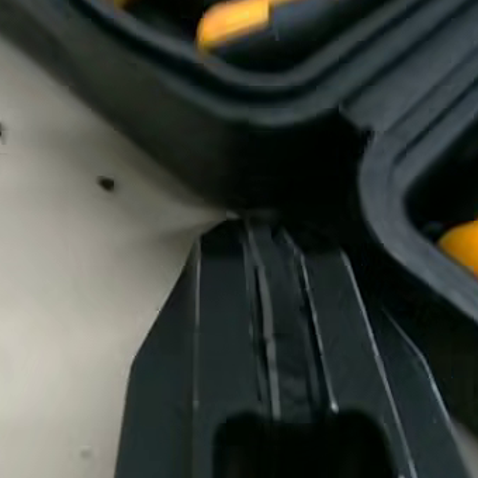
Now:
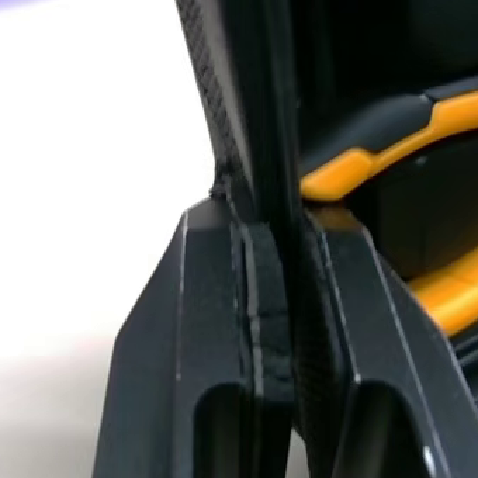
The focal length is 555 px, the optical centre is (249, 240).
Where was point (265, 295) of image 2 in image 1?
on the gripper
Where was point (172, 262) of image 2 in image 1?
on the gripper
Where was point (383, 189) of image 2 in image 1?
moved
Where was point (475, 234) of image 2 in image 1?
out of view
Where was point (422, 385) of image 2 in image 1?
on the gripper
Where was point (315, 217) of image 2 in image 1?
on the gripper
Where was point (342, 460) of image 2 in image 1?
on the gripper
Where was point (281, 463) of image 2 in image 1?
on the gripper
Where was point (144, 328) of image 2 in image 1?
on the gripper
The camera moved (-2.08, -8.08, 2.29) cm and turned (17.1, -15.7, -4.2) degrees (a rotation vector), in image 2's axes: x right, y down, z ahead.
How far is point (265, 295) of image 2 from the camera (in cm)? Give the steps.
In image 1: it moves with the camera, so can't triangulate
Depth by eye: about 6.5 cm
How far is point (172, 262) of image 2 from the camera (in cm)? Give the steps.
In image 1: it moves with the camera, so can't triangulate
Depth by eye: about 7.0 cm
